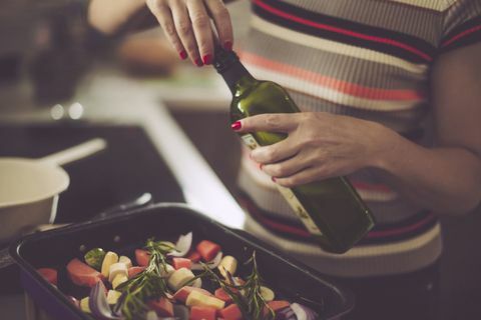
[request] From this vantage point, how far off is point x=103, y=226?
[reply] Around 112.4 cm.
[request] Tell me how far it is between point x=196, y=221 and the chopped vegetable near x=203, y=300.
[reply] Around 17.6 cm.
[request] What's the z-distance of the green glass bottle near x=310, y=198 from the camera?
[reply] Around 117.4 cm.
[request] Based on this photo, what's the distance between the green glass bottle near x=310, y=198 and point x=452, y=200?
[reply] Around 23.2 cm.
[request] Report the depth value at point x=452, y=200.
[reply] Around 129.4 cm.
